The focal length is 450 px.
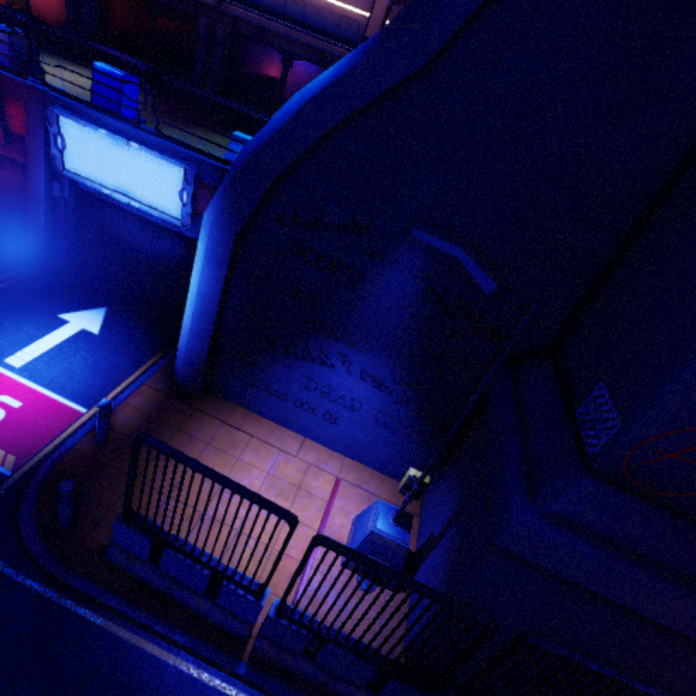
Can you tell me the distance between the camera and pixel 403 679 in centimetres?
657

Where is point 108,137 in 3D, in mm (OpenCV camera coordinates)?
(-5358, -4710, 9527)

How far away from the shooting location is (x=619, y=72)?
19.4 ft

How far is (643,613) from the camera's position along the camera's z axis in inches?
220

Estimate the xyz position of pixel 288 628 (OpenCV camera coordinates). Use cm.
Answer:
(-83, 384, 659)

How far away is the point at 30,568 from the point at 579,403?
8428mm

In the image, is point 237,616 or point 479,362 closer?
point 237,616

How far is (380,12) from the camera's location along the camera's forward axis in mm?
11529

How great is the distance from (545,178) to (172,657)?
8926 millimetres

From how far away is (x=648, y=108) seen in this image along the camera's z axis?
19.8ft

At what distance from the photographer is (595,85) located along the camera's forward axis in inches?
238

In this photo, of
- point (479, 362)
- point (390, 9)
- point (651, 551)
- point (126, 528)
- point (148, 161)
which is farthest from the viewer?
point (390, 9)

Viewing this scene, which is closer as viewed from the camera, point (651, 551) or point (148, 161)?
point (651, 551)

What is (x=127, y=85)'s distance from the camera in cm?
1016

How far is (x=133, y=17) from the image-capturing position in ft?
46.8

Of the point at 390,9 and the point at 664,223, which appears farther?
the point at 390,9

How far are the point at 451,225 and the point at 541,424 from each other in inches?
134

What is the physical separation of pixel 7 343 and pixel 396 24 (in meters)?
10.3

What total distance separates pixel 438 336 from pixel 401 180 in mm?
2964

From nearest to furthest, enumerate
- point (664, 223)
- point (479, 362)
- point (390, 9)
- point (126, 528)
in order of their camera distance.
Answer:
point (664, 223) → point (126, 528) → point (479, 362) → point (390, 9)

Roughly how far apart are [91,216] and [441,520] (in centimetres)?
1166

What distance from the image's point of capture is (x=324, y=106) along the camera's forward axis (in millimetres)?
6678

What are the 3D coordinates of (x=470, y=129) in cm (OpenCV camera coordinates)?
(186, -334, 666)
